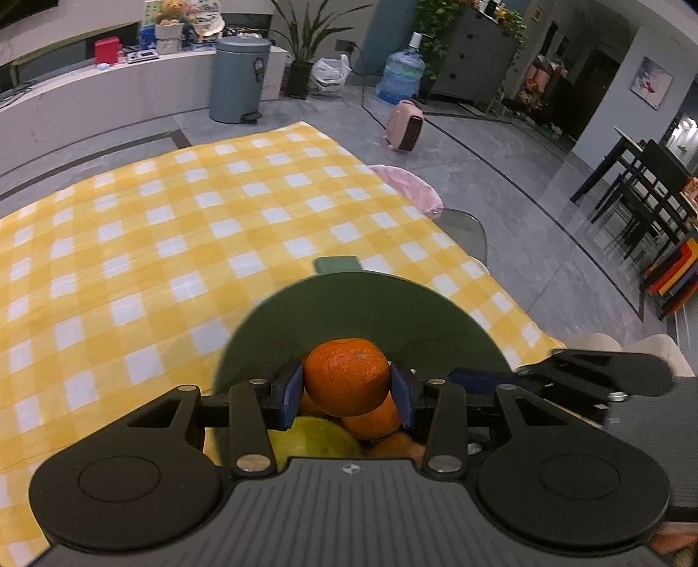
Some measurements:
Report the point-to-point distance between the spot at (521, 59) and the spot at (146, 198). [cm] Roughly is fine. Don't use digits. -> four hundred fifty centimetres
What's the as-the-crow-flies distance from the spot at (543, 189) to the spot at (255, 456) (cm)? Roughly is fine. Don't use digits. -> two hundred forty-four centimetres
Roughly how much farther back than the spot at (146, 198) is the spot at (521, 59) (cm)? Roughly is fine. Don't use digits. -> two hundred fifty-six centimetres
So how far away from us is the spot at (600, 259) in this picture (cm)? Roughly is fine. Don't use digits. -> one hundred fifty-nine centimetres
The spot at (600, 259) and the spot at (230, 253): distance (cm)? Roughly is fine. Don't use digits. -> two hundred thirteen centimetres
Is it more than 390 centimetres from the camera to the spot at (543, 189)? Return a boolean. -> false
